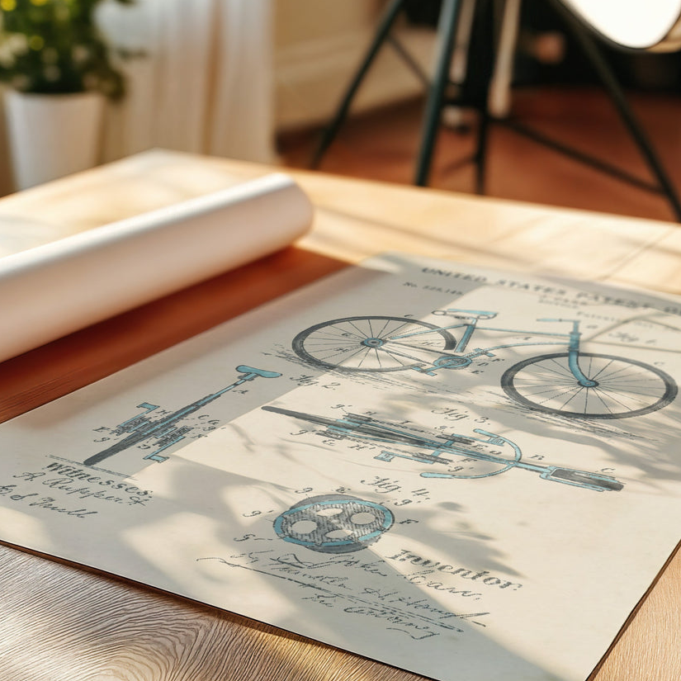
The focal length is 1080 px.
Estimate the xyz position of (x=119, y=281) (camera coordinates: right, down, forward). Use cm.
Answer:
(-18, -5, 86)

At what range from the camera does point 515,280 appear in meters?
0.99

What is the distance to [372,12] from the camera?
387 cm

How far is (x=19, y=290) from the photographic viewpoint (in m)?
0.79

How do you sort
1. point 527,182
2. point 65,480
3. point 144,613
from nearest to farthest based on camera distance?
point 144,613
point 65,480
point 527,182

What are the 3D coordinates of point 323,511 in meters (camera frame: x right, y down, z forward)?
(-0.01, 0.09, 0.59)

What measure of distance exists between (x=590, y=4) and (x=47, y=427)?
473mm

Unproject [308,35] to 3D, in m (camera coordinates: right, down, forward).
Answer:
(-0.11, -1.02, 3.62)

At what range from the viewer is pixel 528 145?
3.65 metres

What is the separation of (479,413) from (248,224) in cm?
36

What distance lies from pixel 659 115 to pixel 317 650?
12.7 ft

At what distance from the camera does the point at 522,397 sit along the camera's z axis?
74cm

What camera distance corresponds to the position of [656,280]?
1.00 metres

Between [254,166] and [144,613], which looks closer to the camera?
[144,613]

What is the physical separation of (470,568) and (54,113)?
82.6 inches

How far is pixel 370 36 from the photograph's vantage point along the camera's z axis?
389 centimetres

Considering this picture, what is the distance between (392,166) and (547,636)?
2.90 meters

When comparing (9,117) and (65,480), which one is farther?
(9,117)

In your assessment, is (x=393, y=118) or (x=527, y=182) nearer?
(x=527, y=182)

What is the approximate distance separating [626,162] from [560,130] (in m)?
0.45

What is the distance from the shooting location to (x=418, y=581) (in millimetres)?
528

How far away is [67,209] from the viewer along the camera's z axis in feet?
3.80

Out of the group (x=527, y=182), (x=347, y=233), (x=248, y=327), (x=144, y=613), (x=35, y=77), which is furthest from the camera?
(x=527, y=182)
